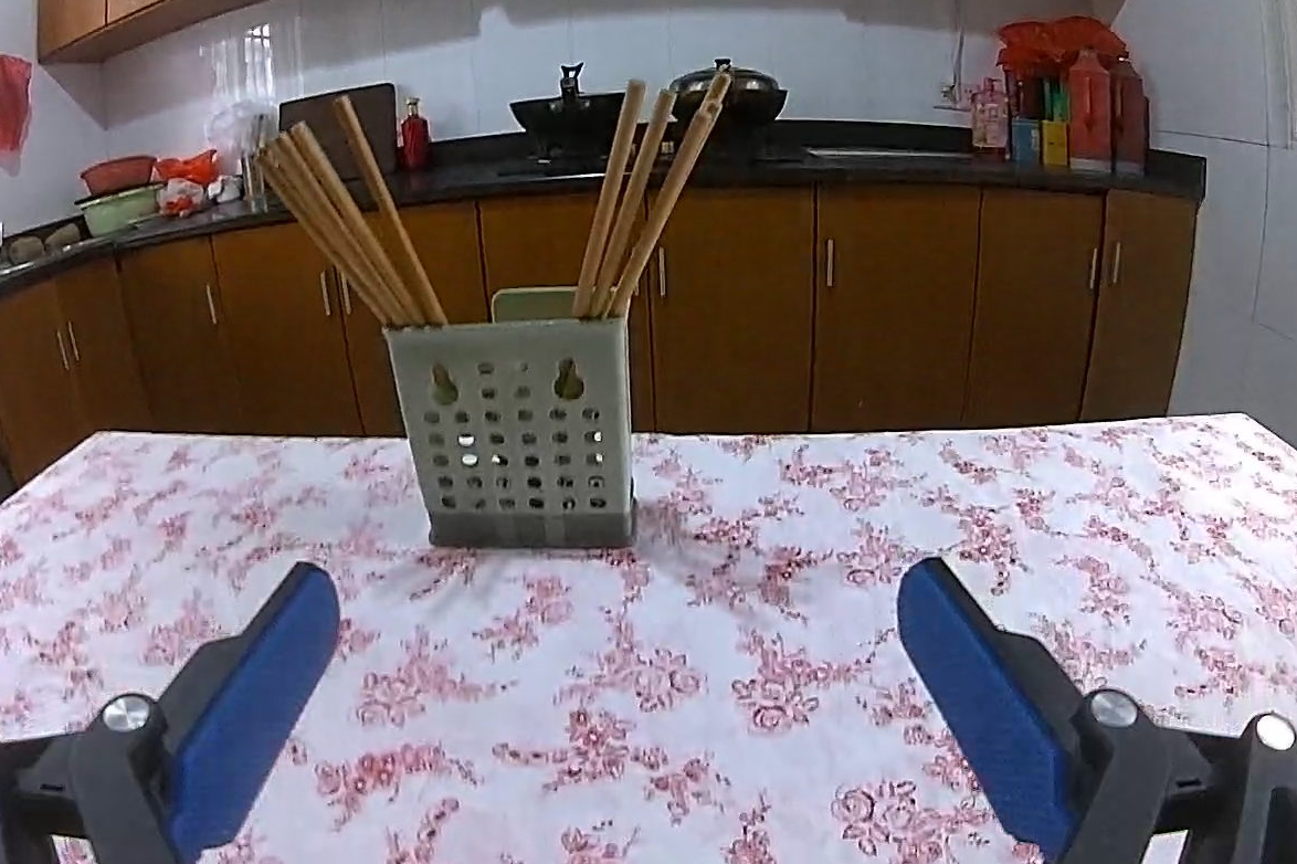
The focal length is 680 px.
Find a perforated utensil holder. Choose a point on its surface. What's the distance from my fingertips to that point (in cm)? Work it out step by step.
Where the fingertips would meet: at (625, 569), depth ≈ 12.9 cm
Perforated utensil holder: at (515, 411), depth ≈ 36.7 cm
Forward = object depth - fingertip depth = 36.7 - 12.9 = 23.8 cm
Right of the fingertips ≈ -5.8 cm
Down from the fingertips ≈ -2.1 cm
Total distance = √(forward² + right² + down²) = √(23.8² + (-5.8)² + (-2.1)²) = 24.6 cm
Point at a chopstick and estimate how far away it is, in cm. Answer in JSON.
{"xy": [608, 211], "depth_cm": 29.6}
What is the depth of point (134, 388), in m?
1.63
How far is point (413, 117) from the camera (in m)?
1.86
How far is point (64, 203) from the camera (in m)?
1.80
